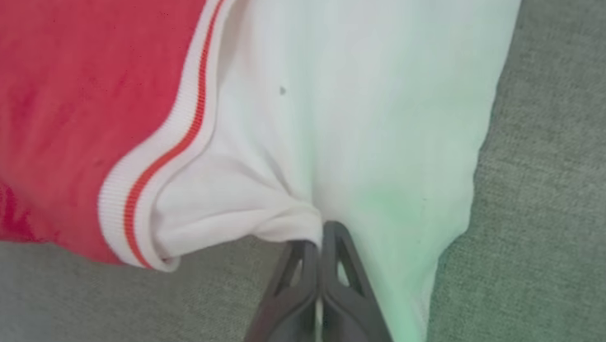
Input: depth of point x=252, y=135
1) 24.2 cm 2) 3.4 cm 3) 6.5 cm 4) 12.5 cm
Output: 4)
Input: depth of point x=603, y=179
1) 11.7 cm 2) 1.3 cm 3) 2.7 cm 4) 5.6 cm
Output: 1)
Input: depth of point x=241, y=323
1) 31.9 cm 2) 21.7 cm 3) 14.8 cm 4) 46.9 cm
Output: 3)
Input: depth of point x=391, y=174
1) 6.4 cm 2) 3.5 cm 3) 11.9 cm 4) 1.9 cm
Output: 3)
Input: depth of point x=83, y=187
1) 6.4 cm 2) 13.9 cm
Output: 2)
